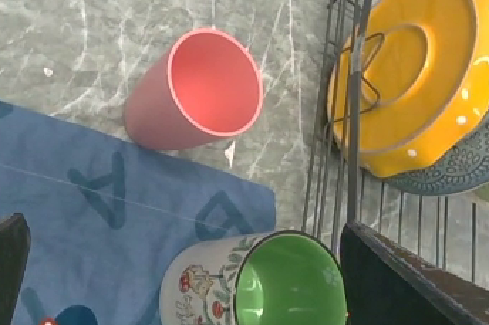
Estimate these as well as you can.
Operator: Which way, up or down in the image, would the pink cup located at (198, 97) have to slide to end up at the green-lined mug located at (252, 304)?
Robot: down
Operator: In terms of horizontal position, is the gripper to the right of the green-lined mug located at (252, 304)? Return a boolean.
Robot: false
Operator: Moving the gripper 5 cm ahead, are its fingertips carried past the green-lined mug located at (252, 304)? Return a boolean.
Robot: false
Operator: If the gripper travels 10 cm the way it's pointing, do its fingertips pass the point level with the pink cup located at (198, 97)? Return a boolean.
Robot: false
